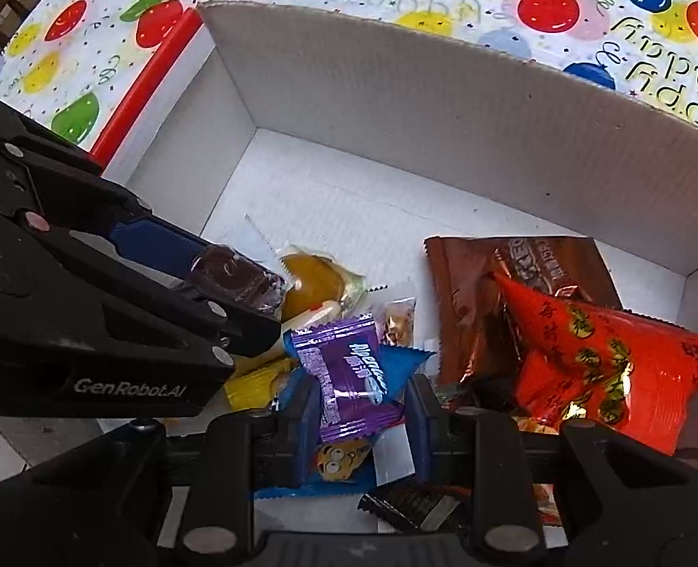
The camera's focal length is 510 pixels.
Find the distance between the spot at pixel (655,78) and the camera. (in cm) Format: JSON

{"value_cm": 27.6}

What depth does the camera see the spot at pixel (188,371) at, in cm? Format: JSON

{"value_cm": 11.2}

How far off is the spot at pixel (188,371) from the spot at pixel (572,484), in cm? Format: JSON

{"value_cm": 8.3}

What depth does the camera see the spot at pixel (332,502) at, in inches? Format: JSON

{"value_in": 9.1}

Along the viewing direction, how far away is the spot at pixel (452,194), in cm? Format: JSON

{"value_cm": 27.5}

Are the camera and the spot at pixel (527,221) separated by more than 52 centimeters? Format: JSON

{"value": false}

